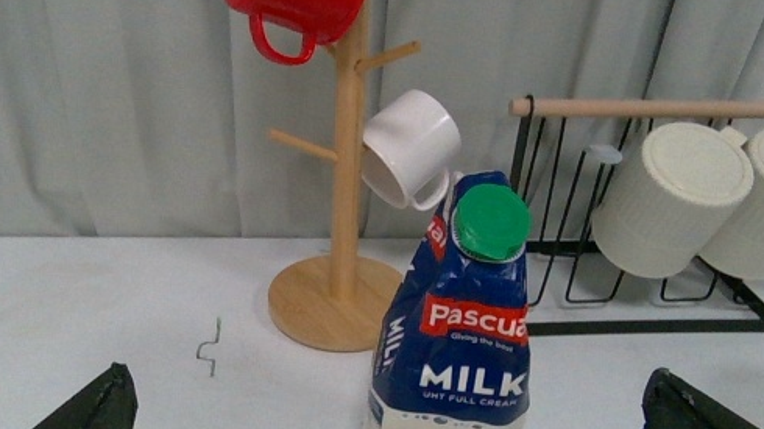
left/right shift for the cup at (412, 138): 0.059 m right
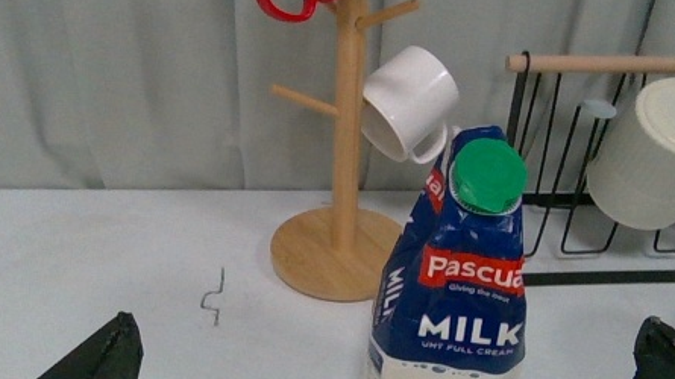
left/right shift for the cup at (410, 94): 0.059 m right
